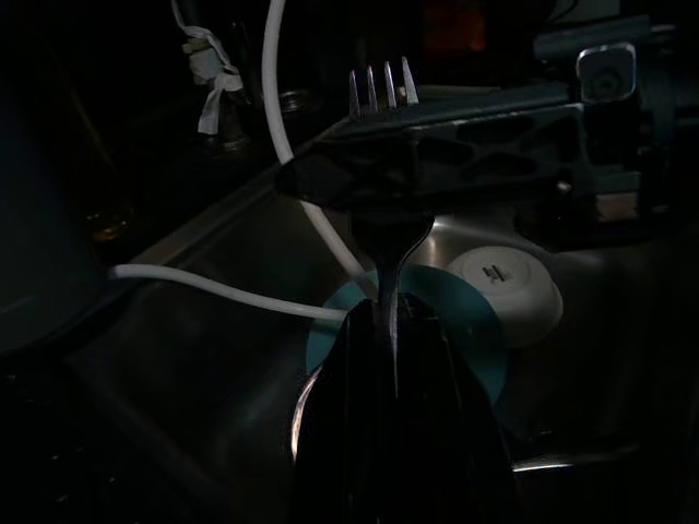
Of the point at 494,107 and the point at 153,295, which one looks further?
the point at 153,295

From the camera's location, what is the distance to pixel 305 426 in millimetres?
71

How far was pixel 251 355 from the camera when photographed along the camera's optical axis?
0.456 m

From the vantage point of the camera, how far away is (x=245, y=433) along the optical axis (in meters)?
0.422

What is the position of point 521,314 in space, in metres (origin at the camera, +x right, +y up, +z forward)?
(0.189, -0.063, 0.493)

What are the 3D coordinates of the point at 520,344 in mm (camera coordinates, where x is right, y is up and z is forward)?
(182, -93, 478)

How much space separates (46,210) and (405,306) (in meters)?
0.273

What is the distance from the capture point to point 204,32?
40.3cm

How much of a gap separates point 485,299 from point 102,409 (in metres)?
0.385

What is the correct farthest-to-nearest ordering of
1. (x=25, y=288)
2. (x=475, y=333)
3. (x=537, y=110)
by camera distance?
(x=475, y=333)
(x=25, y=288)
(x=537, y=110)

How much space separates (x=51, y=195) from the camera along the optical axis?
277 millimetres

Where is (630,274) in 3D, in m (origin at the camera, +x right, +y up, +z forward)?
(0.313, -0.018, 0.493)

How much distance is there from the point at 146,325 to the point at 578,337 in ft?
1.391

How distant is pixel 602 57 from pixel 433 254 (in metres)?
0.502

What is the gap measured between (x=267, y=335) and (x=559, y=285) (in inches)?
13.73

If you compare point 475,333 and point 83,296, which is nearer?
point 83,296

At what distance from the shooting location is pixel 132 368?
0.342 metres

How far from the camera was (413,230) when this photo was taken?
9.8 cm

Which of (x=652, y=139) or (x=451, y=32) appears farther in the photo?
(x=451, y=32)

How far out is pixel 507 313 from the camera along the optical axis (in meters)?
0.492

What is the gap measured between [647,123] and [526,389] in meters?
0.399

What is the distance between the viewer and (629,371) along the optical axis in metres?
0.415

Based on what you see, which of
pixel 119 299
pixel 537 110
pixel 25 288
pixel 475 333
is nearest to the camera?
pixel 537 110
